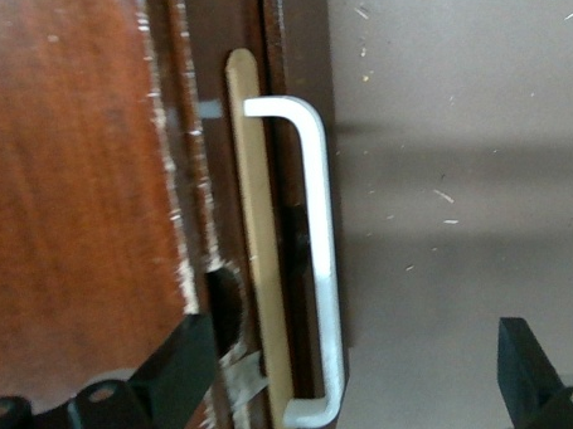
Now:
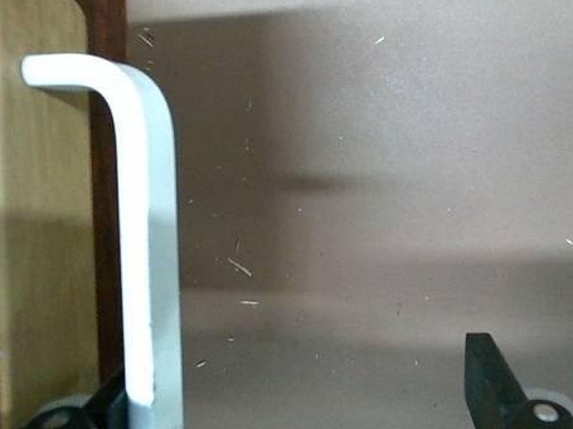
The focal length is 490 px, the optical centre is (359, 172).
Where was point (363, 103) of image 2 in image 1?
[552, 66]
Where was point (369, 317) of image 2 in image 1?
[547, 228]
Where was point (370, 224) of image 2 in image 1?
[553, 160]
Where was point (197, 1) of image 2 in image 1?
out of view
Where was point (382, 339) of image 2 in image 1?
[556, 243]
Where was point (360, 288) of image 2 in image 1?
[541, 207]
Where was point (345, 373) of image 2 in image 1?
[525, 268]
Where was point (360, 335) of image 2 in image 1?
[539, 241]
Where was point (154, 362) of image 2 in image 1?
moved
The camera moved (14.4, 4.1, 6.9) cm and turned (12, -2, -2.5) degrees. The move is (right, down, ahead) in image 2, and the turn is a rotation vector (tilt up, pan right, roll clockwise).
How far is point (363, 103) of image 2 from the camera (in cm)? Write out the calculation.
In image 1: (552, 66)
Lens distortion: small
With the camera's turn undone = (552, 66) rotated by (-12, 2, 2.5) degrees = (570, 178)
Disparity in x = 570 − 363 = 207 px
Pixels from centre = 570 − 359 = 211 px
Depth = (focal length × move right − pixels from centre × move ahead) ÷ disparity = (490 × 14.4 − 211 × 6.9) ÷ 207 = (7056 − 1455.9) ÷ 207 = 5600.1 ÷ 207 = 27.1 cm
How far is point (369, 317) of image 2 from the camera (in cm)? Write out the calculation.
In image 1: (547, 228)
Lens distortion: small
With the camera's turn undone = (547, 228) rotated by (-12, 2, 2.5) degrees = (572, 347)
Disparity in x = 572 − 369 = 203 px
Pixels from centre = 572 − 359 = 213 px
Depth = (focal length × move right − pixels from centre × move ahead) ÷ disparity = (490 × 14.4 − 213 × 6.9) ÷ 203 = (7056 − 1469.7) ÷ 203 = 5586.3 ÷ 203 = 27.5 cm
